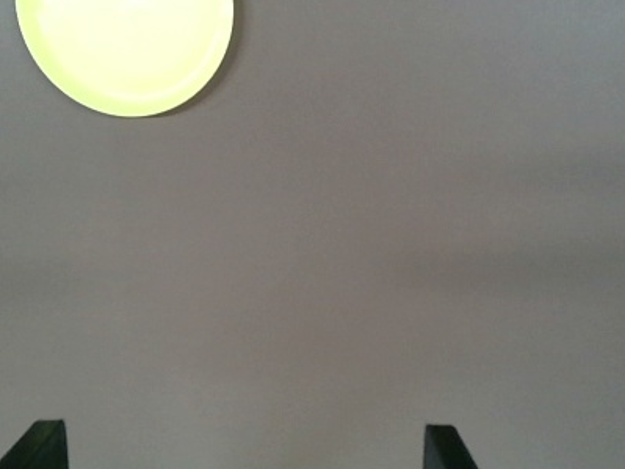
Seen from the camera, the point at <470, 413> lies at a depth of 65.9 cm.
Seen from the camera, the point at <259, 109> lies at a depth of 55.0 cm.
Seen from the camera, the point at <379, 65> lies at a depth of 54.1 cm.
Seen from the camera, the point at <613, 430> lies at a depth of 67.0 cm.
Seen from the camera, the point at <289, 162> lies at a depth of 56.7 cm.
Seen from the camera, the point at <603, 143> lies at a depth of 56.9 cm.
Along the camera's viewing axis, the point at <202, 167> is 56.6 cm out.
